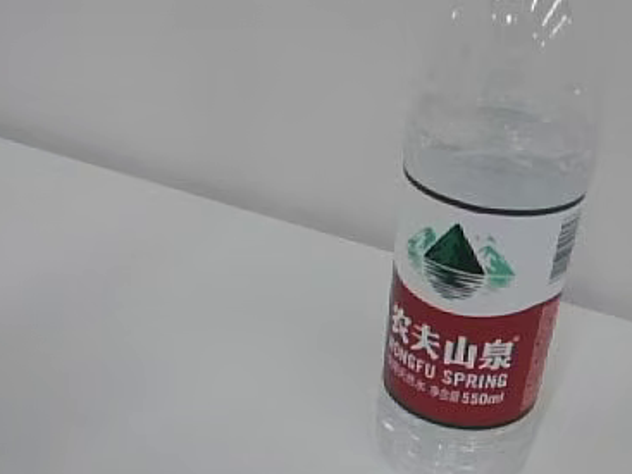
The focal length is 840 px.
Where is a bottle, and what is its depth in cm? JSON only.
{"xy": [500, 128], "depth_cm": 26.4}
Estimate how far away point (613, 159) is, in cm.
43.8
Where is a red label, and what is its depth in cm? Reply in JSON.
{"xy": [460, 371], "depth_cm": 30.0}
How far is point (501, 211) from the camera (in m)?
0.266
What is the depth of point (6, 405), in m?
0.359
